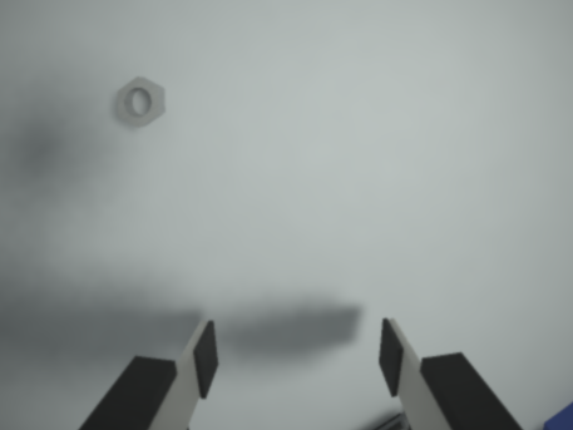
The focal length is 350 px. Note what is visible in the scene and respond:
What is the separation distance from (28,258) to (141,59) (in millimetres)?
111

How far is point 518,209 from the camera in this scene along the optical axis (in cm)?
14.5

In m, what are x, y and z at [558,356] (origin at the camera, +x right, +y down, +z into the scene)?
(0.198, 0.110, 0.190)

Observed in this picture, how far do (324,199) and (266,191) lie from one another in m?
0.023

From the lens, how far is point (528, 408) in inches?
8.22

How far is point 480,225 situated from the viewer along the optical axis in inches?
5.74

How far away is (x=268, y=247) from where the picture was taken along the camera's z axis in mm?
142

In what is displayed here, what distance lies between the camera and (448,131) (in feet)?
0.427

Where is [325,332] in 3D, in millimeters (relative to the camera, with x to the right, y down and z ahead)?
(18, 56, 159)

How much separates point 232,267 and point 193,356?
42 millimetres

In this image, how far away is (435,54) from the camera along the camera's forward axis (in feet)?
0.391

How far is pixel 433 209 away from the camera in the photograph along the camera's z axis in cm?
14.1

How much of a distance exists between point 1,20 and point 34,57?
2.9 cm

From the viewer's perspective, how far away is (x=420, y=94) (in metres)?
0.125
